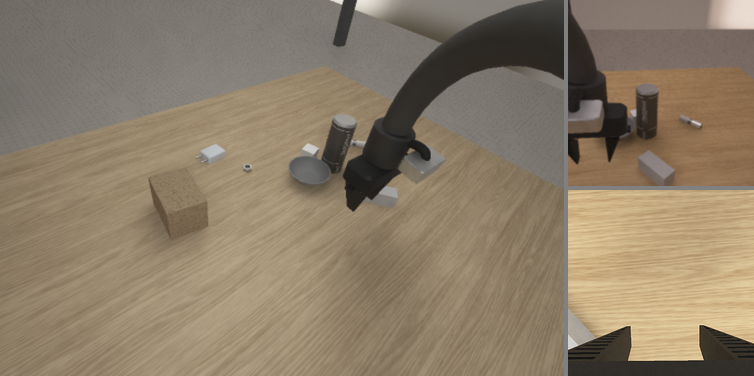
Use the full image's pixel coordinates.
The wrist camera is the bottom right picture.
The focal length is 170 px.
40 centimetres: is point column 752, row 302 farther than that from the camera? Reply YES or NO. NO
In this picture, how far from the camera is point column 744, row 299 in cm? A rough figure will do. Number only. 20
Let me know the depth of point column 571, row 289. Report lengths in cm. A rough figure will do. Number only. 20
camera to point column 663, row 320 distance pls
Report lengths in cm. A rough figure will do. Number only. 20
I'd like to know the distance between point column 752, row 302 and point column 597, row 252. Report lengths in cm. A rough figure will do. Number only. 18
